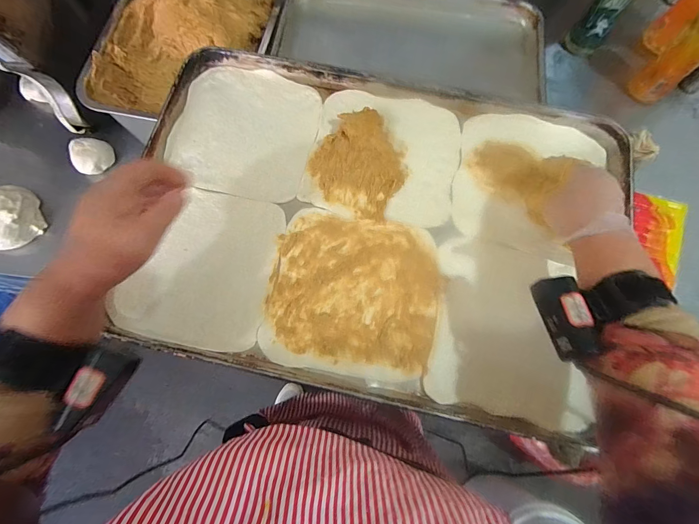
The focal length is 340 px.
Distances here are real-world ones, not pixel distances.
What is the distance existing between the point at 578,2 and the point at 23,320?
1.172 m

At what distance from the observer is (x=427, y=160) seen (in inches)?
17.95

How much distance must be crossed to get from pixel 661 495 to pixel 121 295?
1.688 feet

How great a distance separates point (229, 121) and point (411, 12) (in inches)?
13.85

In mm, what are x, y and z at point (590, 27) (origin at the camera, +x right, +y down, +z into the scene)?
(476, -462, 671)

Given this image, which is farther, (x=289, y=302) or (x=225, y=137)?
(x=225, y=137)

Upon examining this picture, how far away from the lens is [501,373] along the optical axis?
1.266 ft

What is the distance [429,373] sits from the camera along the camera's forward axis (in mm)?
378

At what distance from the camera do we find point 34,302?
249 mm

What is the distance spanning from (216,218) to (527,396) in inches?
16.58

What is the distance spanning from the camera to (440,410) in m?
0.352

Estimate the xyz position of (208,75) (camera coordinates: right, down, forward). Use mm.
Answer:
(-202, -267, 487)

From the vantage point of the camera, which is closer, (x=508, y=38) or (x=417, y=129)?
(x=417, y=129)

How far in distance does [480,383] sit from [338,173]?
0.996 ft

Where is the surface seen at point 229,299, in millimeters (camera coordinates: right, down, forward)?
(-142, 45, 401)

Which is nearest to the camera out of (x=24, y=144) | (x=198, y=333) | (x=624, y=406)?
(x=624, y=406)

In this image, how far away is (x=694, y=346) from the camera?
24.3 cm

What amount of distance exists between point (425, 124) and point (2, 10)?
1.908 ft

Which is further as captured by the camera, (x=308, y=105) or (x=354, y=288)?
(x=308, y=105)

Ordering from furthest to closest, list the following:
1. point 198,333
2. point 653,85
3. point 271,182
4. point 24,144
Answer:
point 24,144 → point 653,85 → point 271,182 → point 198,333

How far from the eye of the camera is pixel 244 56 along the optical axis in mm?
473

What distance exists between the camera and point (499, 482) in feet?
3.874

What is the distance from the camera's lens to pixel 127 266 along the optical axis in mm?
279
